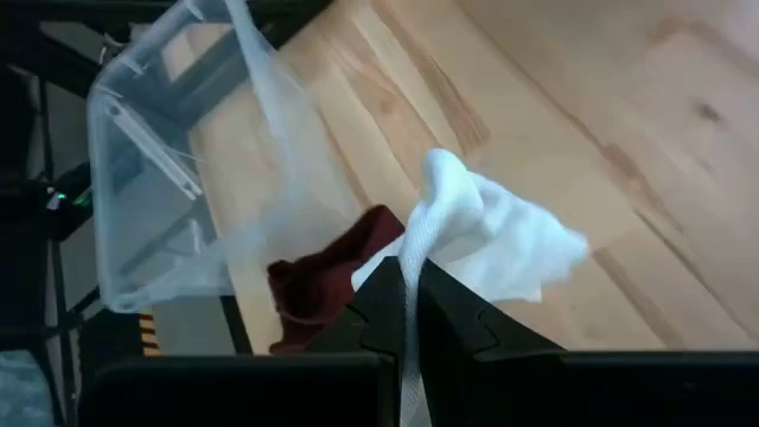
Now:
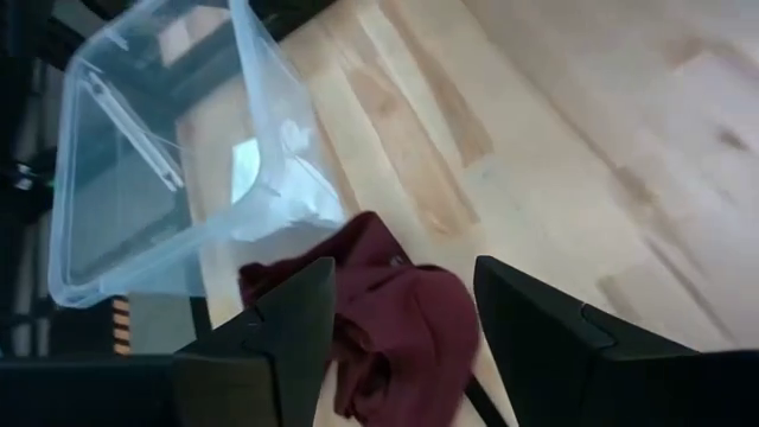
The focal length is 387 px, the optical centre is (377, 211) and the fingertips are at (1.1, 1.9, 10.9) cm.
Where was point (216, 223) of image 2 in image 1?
[247, 229]
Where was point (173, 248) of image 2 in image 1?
[211, 254]
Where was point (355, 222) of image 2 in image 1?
[367, 216]
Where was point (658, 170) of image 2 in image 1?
[643, 146]
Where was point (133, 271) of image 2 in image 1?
[178, 277]
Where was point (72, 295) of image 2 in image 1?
[124, 302]
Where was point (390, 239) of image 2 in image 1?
[400, 228]
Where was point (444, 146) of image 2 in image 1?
[444, 138]
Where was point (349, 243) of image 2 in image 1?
[364, 237]
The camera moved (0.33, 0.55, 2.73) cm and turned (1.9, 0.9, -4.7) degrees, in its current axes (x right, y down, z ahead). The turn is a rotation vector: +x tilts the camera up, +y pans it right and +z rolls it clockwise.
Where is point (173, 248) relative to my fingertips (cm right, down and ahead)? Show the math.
Same point in image 1: (211, 254)
Lens distortion: small
Corrected for the turn = (211, 254) rotated by (-1.9, -0.9, 4.7) degrees = (200, 253)
Parallax in x = 200 - 173 = 27 px
Pixels from centre = 200 - 377 = -177 px
Depth = (focal length × move right - pixels from centre × move ahead) / parallax = (387 × 0.33 - (-177) × 2.73) / 27 = (127.71 - (-483.21)) / 27 = 610.92 / 27 = 22.6 cm
Right of the camera = (x - centre x) × depth / focal length = (173 - 377) × 22.6 / 387 = -11.9 cm
Down from the camera = (y - centre y) × depth / focal length = (248 - 211) × 22.6 / 387 = 2.2 cm
Offset = (right, down, depth) - fingertips = (-11.9, 2.2, 22.6) - (1.1, 1.9, 10.9) = (-13.0, 0.3, 11.7) cm
Between the fingers? no
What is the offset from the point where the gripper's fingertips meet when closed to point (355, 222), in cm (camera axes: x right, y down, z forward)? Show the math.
Same point in image 1: (367, 216)
Lens distortion: small
Corrected for the turn = (367, 216) rotated by (-1.9, -0.9, 4.7) degrees = (360, 228)
Parallax in y = 228 - 222 = 6 px, too small to triangulate
Depth ≈ 31.3 cm
Right of the camera = (x - centre x) × depth / focal length = (355 - 377) × 31.3 / 387 = -1.8 cm
Down from the camera = (y - centre y) × depth / focal length = (222 - 211) × 31.3 / 387 = 0.9 cm
Offset = (right, down, depth) - fingertips = (-1.8, 0.9, 31.3) - (1.1, 1.9, 10.9) = (-2.9, -1.0, 20.4) cm
Between the fingers? no
